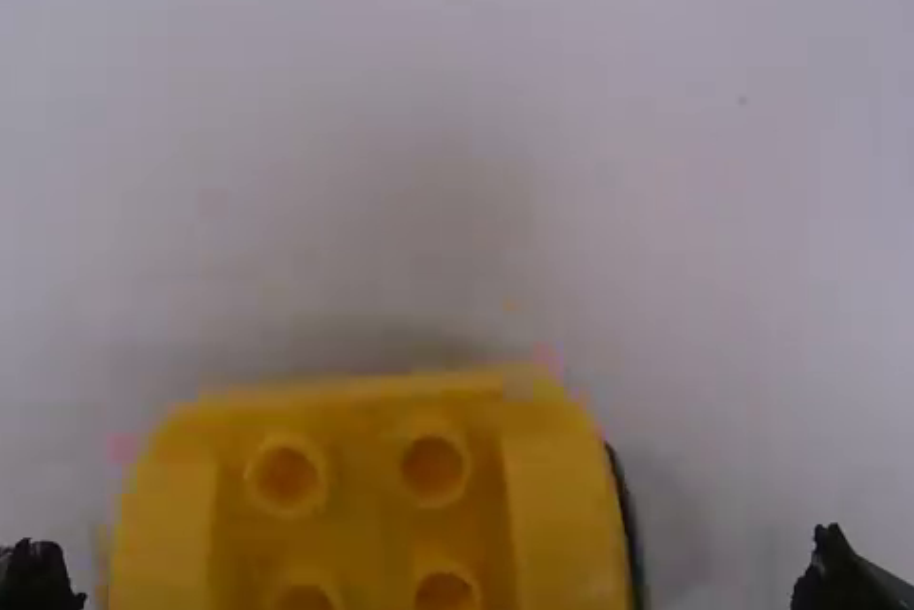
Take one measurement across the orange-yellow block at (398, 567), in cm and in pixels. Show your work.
Actual size ≈ 5.5 cm
Endpoints: (111, 569), (627, 566)
Size in pixels = √((627 - 111)² + (569 - 566)²) = 516 px
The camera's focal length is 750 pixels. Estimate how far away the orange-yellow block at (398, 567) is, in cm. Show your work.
Distance from the camera = focal length · actual size / size in pixels = 750 · 5.5 / 516 = 8.0 cm
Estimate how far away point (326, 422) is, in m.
0.08
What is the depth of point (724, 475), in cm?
10.9
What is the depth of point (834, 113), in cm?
10.1
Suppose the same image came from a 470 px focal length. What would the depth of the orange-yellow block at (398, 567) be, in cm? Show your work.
Distance from the camera = focal length · actual size / size in pixels = 470 · 5.5 / 516 = 5.0 cm
